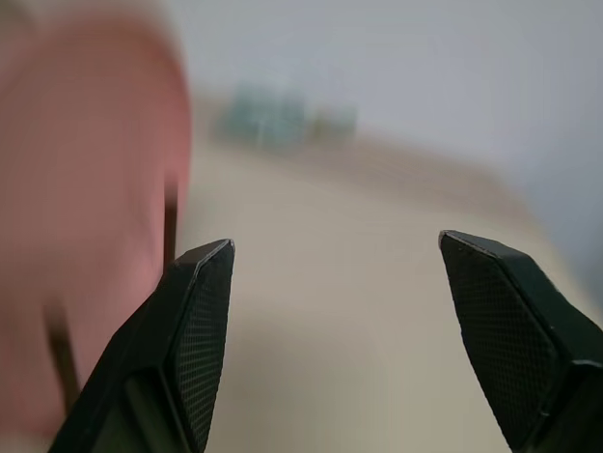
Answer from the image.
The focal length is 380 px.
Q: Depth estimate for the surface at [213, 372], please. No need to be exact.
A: approximately 78 mm
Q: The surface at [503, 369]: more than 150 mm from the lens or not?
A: nope
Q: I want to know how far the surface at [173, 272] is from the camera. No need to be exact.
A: approximately 75 mm
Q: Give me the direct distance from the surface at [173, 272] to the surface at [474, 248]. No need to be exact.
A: approximately 64 mm
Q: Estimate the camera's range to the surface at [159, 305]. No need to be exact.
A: approximately 66 mm
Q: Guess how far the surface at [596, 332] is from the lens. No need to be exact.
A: approximately 61 mm
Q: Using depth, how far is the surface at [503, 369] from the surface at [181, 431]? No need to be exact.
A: approximately 60 mm
